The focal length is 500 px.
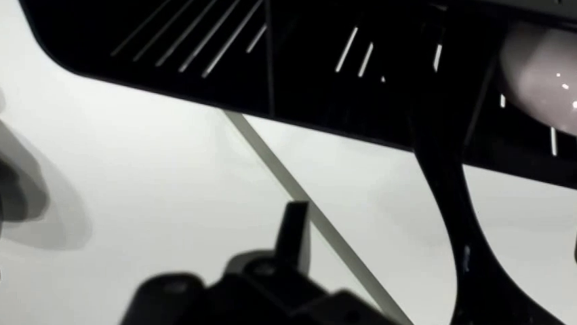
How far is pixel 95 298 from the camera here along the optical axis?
70.7 cm

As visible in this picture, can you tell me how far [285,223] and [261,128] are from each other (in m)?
0.21

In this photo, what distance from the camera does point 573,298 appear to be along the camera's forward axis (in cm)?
38.1

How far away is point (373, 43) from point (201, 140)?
19.9cm

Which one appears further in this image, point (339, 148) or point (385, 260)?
point (385, 260)

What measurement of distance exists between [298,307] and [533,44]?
0.14 metres

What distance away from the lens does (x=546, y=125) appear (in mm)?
185

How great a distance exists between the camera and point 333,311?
93 millimetres

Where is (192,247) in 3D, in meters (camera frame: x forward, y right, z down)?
(0.513, -0.094, 0.085)

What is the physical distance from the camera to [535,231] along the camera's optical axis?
34.2 centimetres

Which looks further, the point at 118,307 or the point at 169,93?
the point at 118,307

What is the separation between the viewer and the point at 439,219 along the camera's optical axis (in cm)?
36.8

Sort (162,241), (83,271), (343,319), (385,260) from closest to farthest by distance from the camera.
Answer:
1. (343,319)
2. (385,260)
3. (162,241)
4. (83,271)

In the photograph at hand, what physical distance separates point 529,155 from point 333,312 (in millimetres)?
124

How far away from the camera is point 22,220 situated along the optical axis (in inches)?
23.35

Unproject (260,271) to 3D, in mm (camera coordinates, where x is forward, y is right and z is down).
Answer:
(115, -6, 25)

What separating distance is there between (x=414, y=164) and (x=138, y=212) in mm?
285

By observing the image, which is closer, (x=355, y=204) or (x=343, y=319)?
(x=343, y=319)

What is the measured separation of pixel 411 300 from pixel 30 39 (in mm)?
376

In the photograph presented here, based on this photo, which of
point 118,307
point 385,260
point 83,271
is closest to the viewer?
point 385,260

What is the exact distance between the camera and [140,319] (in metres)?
0.10

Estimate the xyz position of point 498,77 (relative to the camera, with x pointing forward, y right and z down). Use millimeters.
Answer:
(189, 83, -34)

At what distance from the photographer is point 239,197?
422mm
